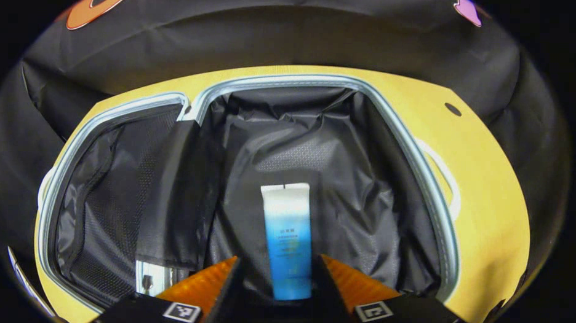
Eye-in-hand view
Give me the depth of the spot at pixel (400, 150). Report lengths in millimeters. about 174 mm
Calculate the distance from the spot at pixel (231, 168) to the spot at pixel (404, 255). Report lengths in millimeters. about 209 mm
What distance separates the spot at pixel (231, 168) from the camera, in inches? about 8.4 in
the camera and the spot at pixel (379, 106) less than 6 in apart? no
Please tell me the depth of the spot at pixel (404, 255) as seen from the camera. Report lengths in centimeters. about 14.0 cm
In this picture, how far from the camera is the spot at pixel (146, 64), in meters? about 0.299 m
